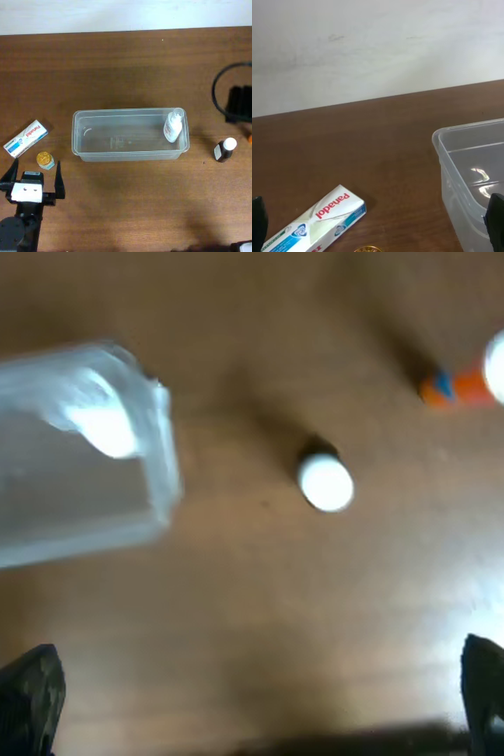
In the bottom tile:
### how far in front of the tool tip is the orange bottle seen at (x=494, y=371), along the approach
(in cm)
Approx. 17.5 cm.

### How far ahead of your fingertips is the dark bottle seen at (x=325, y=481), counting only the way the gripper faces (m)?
0.188 m along the approach axis.

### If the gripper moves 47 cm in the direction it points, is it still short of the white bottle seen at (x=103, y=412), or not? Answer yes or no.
no

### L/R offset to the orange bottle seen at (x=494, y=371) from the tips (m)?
Maybe 0.132 m to the right.

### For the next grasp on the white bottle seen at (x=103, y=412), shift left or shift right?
Confirmed: left.

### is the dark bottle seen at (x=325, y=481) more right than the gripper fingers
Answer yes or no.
yes

